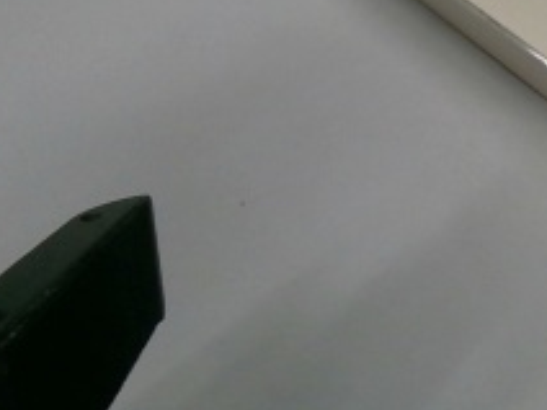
is the camera less than 70 millimeters away from the spot at pixel <509, 130>
nope
quick check: the spot at pixel <130, 256> or the spot at pixel <166, 192> closer to cam? Reply in plain English.
The spot at pixel <130, 256>, I think.
From the camera, how far is the spot at pixel <537, 328>? Reply in plain English.
The depth is 128 millimeters.
What's the as-the-crow-flies distance from the spot at pixel <537, 328> to the spot at pixel <169, 161>? Reply in plain English.
It comes to 105 millimeters.
Could you estimate how far the spot at pixel <78, 403> is from the camera? Reply in plain English.
Looks like 76 millimeters.
How far into the scene is the spot at pixel <169, 161>, counting from the camera? Reply in plain English.
I'd estimate 159 millimeters.
